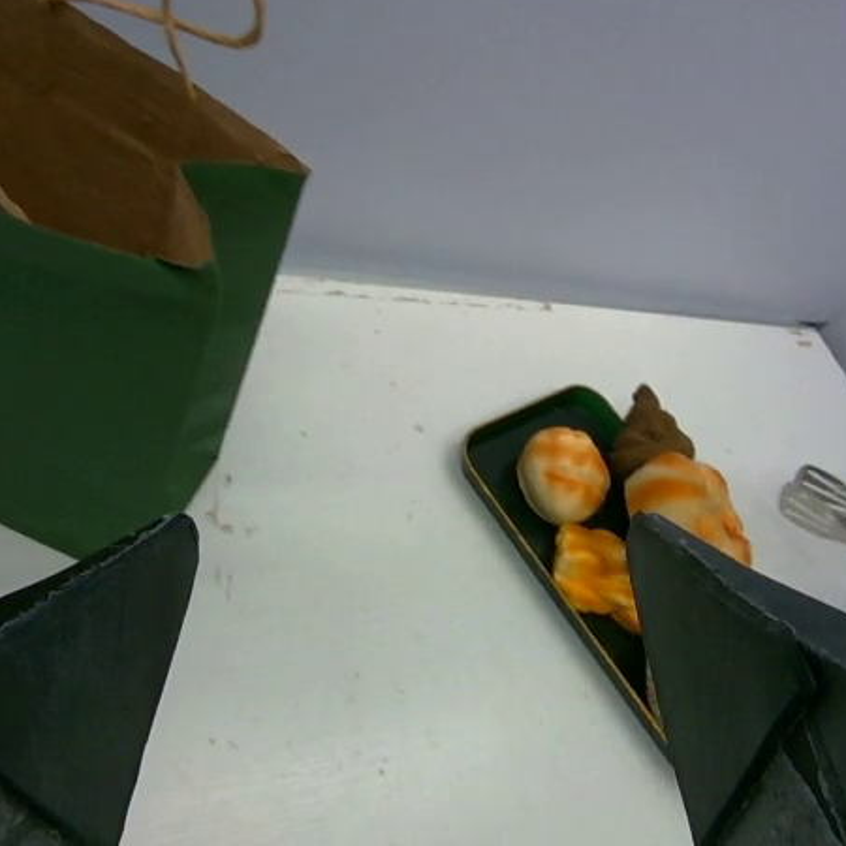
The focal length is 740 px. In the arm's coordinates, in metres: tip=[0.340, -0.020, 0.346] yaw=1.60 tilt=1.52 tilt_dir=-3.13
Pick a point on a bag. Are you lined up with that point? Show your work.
Bag: pixel (46, 361)
Spot straight below the gripper: (207, 811)
Error right in the image: about -0.122 m
Error up in the image: about 0.145 m
Image right, in the arm's axes = (cos(yaw), sin(yaw)) = (cos(1.60), sin(1.60)) = (-0.029, 1.000)
Image up, in the arm's axes = (-sin(yaw), cos(yaw)) = (-1.000, -0.029)
Move = error right * image right + error up * image up = -0.122 * (-0.029, 1.000) + 0.145 * (-1.000, -0.029) = (-0.141, -0.126) m
Goal = tip + move = (0.340, -0.020) + (-0.141, -0.126) = (0.199, -0.146) m
Distance to move = sqrt((-0.141)^2 + (-0.126)^2) = 0.189 m
Lined up (within 0.02 m)? 0.189 >= 0.02, so no
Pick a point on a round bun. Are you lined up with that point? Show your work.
Round bun: pixel (564, 478)
Spot straight below the gripper: (207, 811)
Error right in the image: about 0.219 m
Error up in the image: about 0.241 m
Image right, in the arm's axes = (cos(yaw), sin(yaw)) = (cos(1.60), sin(1.60)) = (-0.029, 1.000)
Image up, in the arm's axes = (-sin(yaw), cos(yaw)) = (-1.000, -0.029)
Move = error right * image right + error up * image up = 0.219 * (-0.029, 1.000) + 0.241 * (-1.000, -0.029) = (-0.247, 0.212) m
Goal = tip + move = (0.340, -0.020) + (-0.247, 0.212) = (0.093, 0.192) m
Distance to move = sqrt((-0.247)^2 + 0.212^2) = 0.326 m
Lined up (within 0.02 m)? 0.326 >= 0.02, so no
